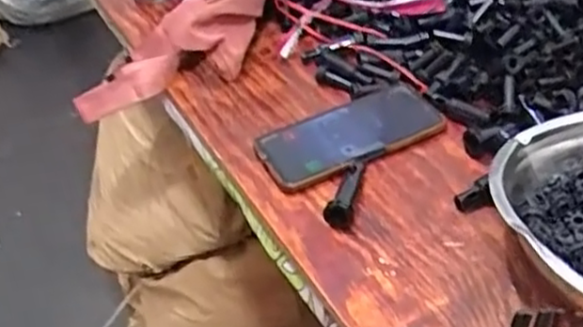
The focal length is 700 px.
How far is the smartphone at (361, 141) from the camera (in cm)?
62.8
